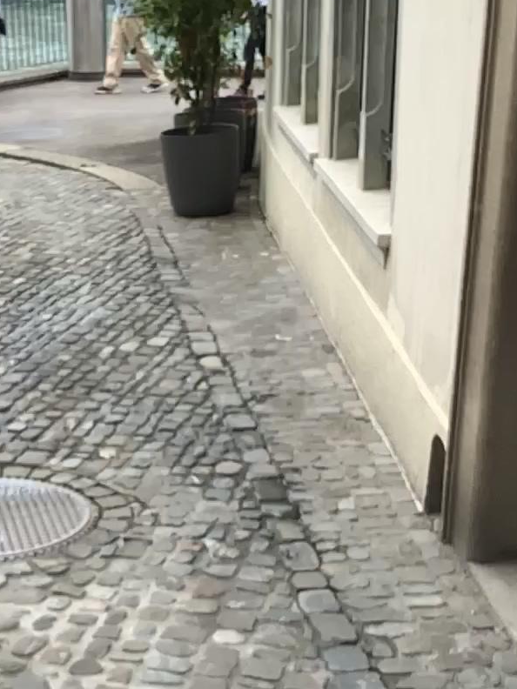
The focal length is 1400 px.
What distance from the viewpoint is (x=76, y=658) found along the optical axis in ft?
11.1

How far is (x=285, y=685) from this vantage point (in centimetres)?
333

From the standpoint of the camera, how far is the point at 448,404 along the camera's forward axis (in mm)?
3998

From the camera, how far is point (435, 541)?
13.5ft

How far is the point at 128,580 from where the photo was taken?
3.86 m

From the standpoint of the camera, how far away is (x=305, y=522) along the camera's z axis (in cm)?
428

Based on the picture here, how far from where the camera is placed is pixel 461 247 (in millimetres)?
3864
